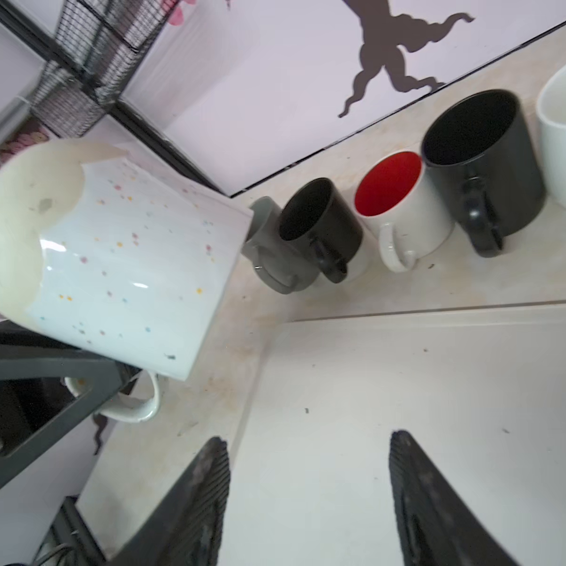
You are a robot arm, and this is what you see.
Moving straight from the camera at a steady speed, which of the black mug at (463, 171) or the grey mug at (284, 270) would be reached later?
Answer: the grey mug
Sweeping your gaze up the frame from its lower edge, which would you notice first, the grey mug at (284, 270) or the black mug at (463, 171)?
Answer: the grey mug
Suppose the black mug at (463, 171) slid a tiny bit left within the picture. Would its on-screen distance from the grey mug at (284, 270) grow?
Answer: no
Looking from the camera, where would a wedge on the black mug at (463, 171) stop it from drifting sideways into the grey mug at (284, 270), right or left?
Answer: left
